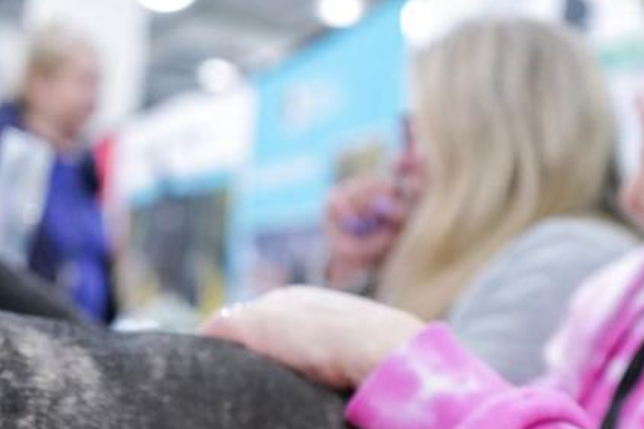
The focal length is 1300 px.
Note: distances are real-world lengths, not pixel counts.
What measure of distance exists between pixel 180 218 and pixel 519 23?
5918 mm

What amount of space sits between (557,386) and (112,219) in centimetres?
429

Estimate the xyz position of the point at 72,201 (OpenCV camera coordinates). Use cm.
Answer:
(-89, -5, 456)

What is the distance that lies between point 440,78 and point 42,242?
2.27m

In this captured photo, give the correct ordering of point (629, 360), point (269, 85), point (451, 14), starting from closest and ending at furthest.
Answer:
point (629, 360) < point (451, 14) < point (269, 85)

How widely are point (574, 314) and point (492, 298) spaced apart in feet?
0.70

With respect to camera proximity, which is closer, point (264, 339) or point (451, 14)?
point (264, 339)

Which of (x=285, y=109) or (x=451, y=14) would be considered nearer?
(x=451, y=14)

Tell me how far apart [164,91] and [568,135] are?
20.7 metres

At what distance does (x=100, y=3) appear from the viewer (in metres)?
9.78

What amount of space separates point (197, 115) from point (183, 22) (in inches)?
374

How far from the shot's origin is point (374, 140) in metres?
5.15

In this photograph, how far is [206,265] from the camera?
7.98 m

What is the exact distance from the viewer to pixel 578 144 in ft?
8.17

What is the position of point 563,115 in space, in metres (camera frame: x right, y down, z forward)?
(0.45, -0.19, 2.48)

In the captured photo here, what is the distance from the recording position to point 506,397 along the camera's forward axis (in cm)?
140

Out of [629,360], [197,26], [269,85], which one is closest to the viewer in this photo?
[629,360]

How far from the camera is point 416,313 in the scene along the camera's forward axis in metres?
2.38

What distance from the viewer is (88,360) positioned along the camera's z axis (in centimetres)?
135

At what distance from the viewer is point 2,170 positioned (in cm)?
435

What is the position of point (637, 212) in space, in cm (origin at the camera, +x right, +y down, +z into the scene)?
(43, 0, 182)

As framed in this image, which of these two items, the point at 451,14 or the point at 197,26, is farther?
the point at 197,26

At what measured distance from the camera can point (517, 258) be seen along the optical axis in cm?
217
